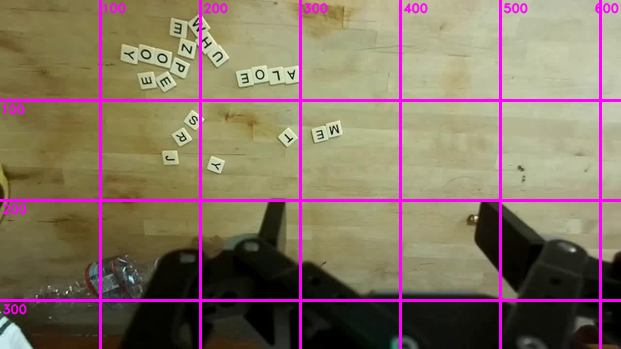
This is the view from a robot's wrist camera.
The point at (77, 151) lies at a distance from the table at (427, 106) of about 44.8 cm.
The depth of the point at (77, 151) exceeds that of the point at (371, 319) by 37.9 cm.
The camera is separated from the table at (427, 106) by 44.7 cm.
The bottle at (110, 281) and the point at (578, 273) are 56.5 cm apart.
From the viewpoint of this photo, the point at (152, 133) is 45.0 cm away.
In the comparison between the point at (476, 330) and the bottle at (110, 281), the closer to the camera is the point at (476, 330).
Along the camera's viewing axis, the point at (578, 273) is 9.6 cm out.
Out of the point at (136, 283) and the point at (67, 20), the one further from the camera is the point at (136, 283).
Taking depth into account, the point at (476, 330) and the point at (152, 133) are 44.8 cm apart.
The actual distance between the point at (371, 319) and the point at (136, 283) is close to 52.8 cm.
